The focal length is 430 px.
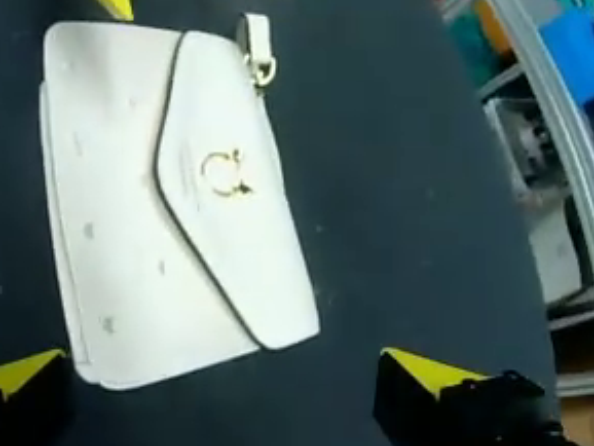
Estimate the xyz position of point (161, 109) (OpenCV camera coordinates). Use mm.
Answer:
(-72, -61, 219)

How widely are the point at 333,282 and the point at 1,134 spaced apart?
0.250m

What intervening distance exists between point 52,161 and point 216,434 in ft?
0.611

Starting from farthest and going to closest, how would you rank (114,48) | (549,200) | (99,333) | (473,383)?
(549,200), (114,48), (99,333), (473,383)

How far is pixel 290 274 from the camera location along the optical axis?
238 millimetres

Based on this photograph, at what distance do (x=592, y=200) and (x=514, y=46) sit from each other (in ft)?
1.241

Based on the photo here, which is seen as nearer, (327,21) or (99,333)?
(99,333)

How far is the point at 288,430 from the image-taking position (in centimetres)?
26.8

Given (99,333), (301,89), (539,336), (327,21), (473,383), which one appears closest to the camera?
(473,383)

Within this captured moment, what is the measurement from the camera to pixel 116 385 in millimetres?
172

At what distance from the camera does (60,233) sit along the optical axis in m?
0.180

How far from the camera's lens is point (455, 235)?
1.322 ft

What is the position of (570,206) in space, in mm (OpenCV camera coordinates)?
(867, -35, 1172)

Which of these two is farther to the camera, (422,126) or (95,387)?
(422,126)

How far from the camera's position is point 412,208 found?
1.247 ft

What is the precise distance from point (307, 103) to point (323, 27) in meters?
0.100

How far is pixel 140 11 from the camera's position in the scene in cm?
29.5

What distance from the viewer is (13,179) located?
220 mm

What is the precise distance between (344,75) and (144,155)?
0.780ft

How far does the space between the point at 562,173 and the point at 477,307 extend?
43.49 inches

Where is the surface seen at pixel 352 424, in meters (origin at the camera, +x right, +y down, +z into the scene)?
(0.045, 0.146, 0.293)

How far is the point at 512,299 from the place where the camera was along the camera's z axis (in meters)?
0.432

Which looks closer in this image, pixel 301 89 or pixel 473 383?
pixel 473 383
